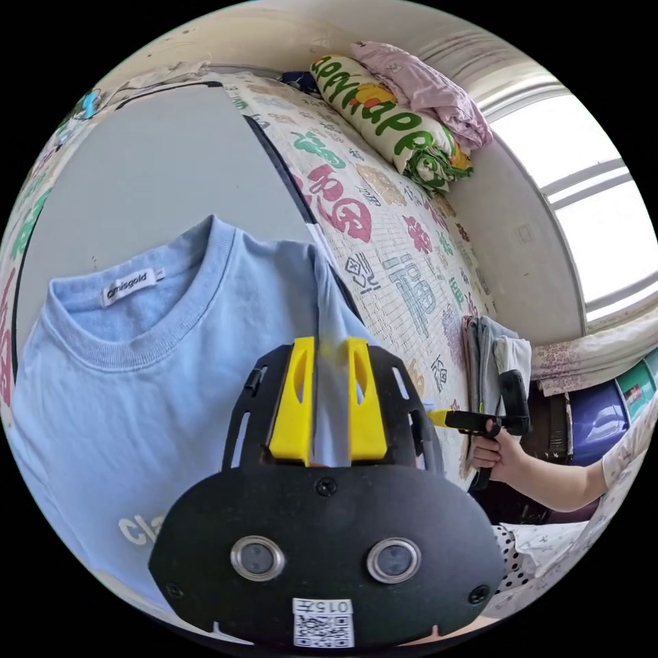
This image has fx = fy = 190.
Prompt: Compare the depth of the spot at pixel [388, 343] and the spot at pixel [187, 449]. Which is farther?
Response: The spot at pixel [388, 343]

Prompt: depth of the spot at pixel [443, 183] relative to the spot at pixel [238, 311], how much more
Report lengths in cm. A rough figure will do.
Response: 56cm

Prompt: Compute the depth of the spot at pixel [489, 290] in camera coordinates. Report lengths in cm. A rough figure will do.
Response: 94cm

Prompt: What is the distance between the camera and the spot at pixel [417, 357]? Report lengths in cm. A rough figure will do.
Response: 32cm

Prompt: Estimate the distance between the camera and the spot at pixel [212, 186]. Report lengths in cm. A rough figure will do.
Response: 18cm

